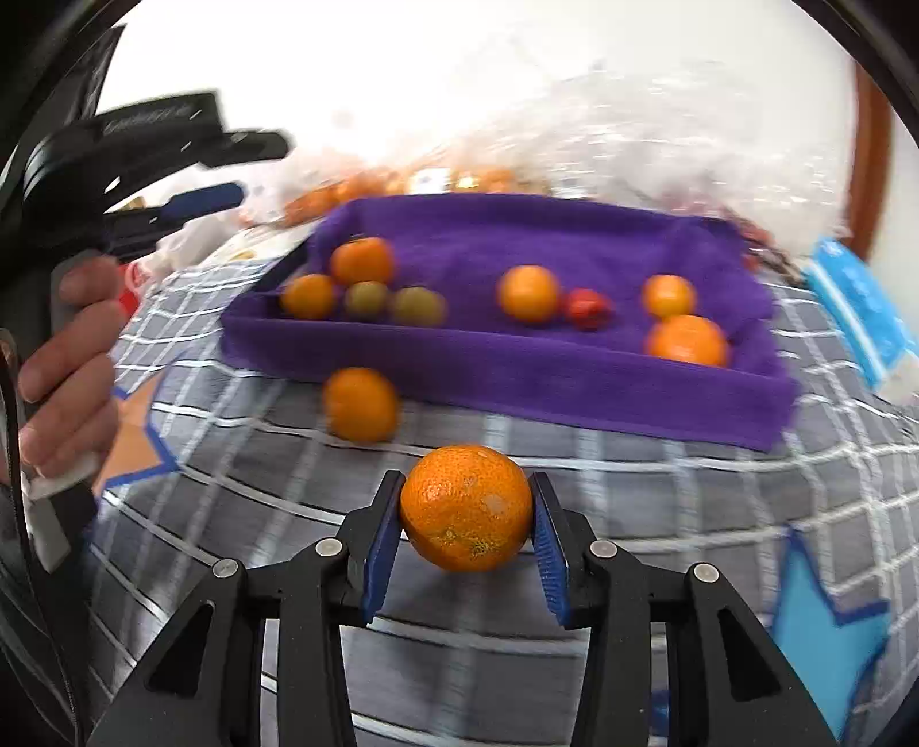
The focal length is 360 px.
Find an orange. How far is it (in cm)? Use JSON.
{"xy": [467, 509], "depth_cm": 9.2}
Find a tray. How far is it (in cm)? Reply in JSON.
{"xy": [517, 380], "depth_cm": 15.0}
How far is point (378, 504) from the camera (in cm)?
9.3
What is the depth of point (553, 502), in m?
0.10
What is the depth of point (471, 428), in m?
0.16
